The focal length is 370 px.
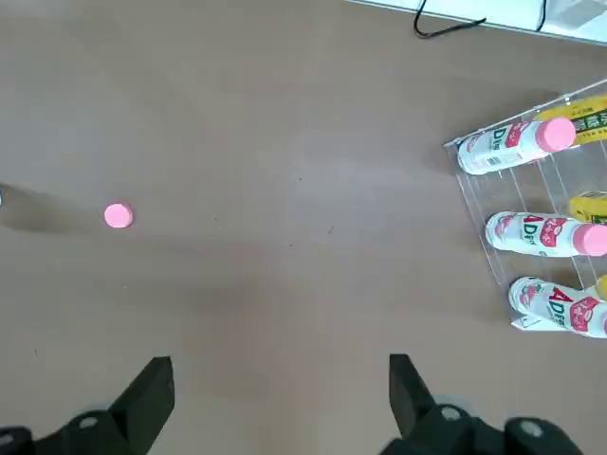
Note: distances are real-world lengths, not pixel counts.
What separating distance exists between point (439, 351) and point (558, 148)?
38.4 centimetres

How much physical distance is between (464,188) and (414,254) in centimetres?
14.3

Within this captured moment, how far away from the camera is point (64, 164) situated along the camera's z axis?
1.906 ft

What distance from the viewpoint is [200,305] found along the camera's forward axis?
61.1cm

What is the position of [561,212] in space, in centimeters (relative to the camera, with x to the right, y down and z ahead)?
(45.4, -2.9, 64.6)

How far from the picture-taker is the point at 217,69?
1.936ft

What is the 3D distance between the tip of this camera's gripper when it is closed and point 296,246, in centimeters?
46.2

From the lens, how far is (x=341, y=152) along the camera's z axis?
2.012 ft

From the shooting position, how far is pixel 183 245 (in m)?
0.603

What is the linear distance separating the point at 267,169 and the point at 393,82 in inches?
10.04

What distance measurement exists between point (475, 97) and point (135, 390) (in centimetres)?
67.7

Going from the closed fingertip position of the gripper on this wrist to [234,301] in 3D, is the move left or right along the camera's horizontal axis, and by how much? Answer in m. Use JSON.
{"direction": "left", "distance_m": 0.109}

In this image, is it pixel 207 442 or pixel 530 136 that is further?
pixel 207 442

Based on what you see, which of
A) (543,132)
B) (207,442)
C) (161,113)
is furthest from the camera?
(207,442)

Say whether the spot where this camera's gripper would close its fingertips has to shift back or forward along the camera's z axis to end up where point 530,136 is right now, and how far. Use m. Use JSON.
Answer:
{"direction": "forward", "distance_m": 0.300}

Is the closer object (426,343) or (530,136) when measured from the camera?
(530,136)

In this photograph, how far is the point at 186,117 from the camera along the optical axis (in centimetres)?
59.1

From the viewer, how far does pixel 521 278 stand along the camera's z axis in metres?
0.639

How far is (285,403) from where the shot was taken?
0.632 meters

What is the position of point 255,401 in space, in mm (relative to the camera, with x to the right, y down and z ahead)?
(-85, 296, 628)

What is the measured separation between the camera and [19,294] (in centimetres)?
58.8

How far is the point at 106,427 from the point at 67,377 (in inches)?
25.28

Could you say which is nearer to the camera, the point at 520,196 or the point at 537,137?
the point at 537,137

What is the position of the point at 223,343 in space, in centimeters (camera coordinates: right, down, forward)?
(-13.7, 19.3, 61.8)

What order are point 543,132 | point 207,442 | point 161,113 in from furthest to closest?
point 207,442 → point 161,113 → point 543,132

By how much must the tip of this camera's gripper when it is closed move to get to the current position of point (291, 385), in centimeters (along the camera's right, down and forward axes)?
(-1.4, 21.5, 47.6)

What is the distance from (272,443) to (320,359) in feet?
0.555
